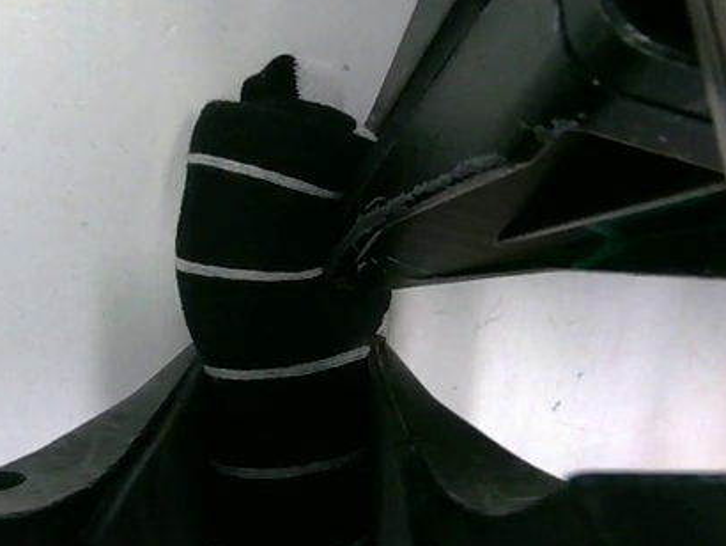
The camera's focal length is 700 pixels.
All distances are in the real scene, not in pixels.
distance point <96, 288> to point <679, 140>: 11.1 centimeters.
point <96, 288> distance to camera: 13.8 centimeters.
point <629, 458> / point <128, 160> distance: 15.3 centimeters.
